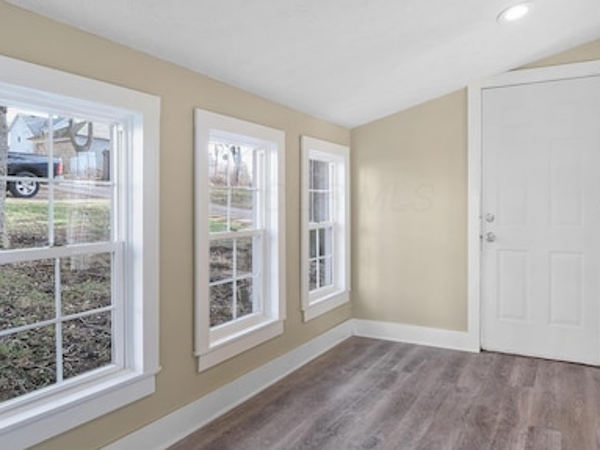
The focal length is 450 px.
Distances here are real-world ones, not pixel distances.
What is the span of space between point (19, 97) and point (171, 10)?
26.9 inches

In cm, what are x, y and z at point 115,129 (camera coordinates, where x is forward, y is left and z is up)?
(218, 88, 46)

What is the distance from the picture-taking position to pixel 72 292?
2.06 metres

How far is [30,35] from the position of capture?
1.73 m

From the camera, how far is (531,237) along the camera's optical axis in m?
3.38

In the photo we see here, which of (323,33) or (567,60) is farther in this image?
(567,60)

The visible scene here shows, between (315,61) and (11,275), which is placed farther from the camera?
(315,61)

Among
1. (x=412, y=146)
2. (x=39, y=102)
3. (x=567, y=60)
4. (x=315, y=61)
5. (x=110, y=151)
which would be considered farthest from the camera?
(x=412, y=146)

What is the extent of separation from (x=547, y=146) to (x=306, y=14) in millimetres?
2265

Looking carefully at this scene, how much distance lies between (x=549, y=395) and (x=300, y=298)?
5.88ft

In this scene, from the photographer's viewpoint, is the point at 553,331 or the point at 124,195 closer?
the point at 124,195

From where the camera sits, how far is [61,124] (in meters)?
1.98

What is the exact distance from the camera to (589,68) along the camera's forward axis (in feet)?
10.1

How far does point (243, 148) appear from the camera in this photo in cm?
301

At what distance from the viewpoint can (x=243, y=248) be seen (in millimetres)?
3047

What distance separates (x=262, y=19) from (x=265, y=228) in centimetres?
150

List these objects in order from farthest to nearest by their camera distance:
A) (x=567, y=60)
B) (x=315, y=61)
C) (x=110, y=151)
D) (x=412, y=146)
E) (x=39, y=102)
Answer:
(x=412, y=146) → (x=567, y=60) → (x=315, y=61) → (x=110, y=151) → (x=39, y=102)

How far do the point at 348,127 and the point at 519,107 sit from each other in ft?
4.82

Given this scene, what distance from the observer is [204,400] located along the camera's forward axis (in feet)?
8.49

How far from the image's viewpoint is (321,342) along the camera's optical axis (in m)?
3.72

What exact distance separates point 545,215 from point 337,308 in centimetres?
188

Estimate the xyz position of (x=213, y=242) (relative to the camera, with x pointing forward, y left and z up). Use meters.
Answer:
(2.79, 0.52, -0.10)

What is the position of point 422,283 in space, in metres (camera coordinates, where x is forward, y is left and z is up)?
(3.88, -1.09, -0.50)
